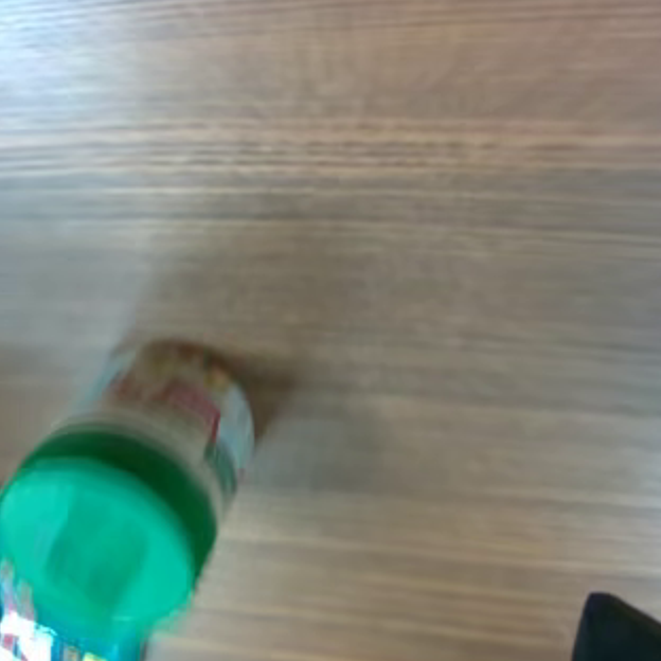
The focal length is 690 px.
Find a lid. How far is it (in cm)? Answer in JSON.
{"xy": [94, 543], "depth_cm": 19.9}
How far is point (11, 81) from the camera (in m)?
0.226
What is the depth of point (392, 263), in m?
0.229
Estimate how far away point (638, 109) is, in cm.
19.5
